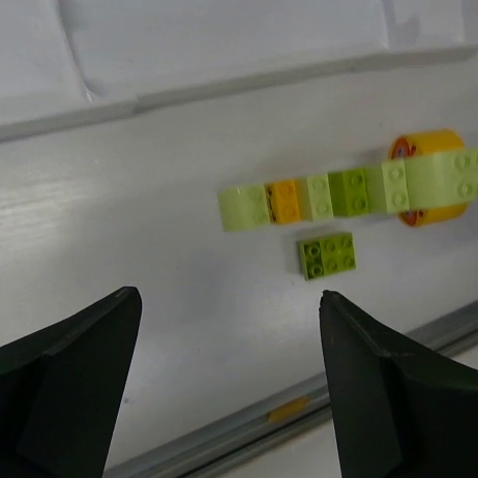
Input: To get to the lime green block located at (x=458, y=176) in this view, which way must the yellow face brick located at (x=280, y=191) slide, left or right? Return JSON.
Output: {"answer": "right"}
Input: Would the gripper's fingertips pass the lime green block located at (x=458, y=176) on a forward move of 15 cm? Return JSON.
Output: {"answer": true}
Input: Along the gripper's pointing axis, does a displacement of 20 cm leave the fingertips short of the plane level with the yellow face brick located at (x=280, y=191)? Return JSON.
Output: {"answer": false}
